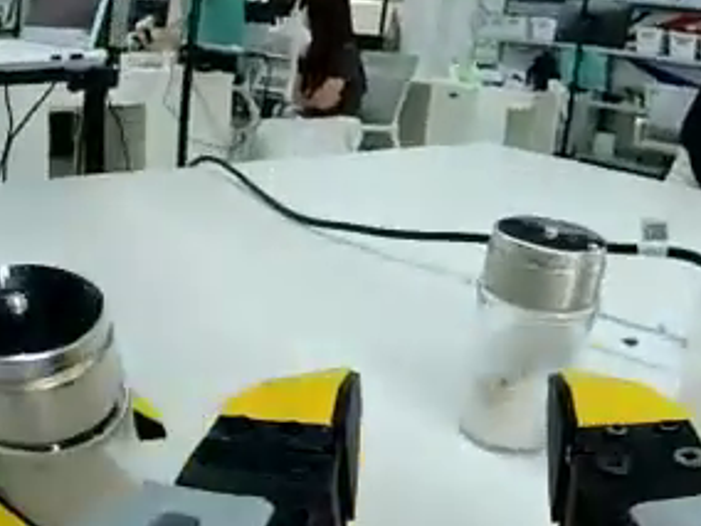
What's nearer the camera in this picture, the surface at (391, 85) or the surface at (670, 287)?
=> surface at (670, 287)
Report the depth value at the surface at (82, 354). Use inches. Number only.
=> 3.7
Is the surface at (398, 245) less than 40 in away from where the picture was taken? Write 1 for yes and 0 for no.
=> 1
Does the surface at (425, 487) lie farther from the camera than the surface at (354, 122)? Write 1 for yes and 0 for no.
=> 0
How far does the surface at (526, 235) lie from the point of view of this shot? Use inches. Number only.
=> 7.0
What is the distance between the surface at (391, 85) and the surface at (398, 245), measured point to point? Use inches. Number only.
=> 80.4
